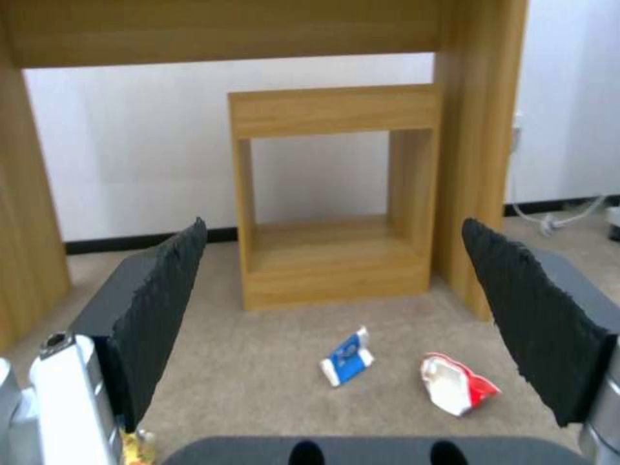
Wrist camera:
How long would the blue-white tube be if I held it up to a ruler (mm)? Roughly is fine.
about 112 millimeters
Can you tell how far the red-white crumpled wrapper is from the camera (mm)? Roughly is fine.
about 619 millimeters
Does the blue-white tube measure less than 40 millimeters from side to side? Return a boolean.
false
